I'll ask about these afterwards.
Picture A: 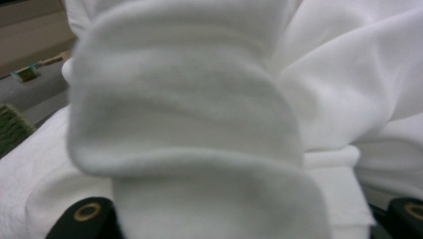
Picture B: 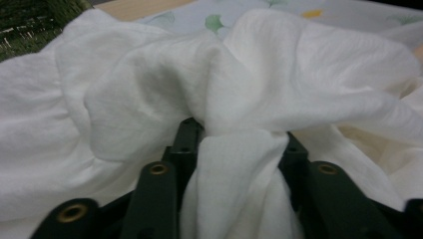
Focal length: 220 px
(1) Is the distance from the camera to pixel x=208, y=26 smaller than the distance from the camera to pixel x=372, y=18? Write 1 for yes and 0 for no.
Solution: 1
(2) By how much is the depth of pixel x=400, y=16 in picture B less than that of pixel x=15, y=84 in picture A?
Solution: 132 cm
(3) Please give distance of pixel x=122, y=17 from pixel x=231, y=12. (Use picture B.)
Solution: 19 cm
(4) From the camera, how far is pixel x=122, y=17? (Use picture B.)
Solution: 34 cm
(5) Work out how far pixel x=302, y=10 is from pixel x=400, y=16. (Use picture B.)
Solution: 22 cm
